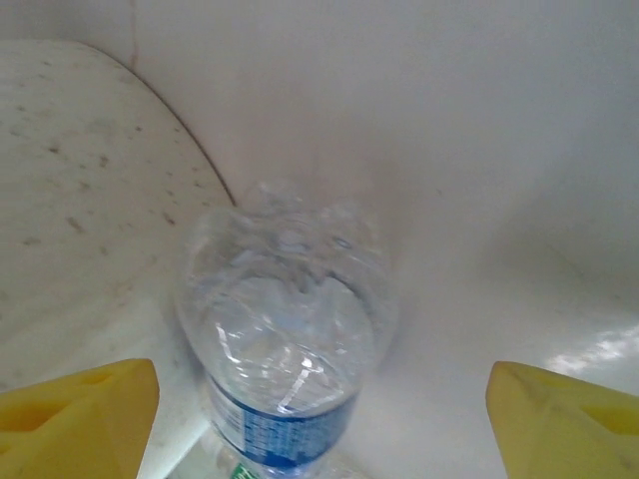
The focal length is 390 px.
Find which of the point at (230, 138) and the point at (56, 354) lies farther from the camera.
The point at (230, 138).

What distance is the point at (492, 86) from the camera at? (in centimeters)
Approx. 8.9cm.

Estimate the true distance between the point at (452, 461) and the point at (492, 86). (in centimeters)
Approx. 14.6cm.

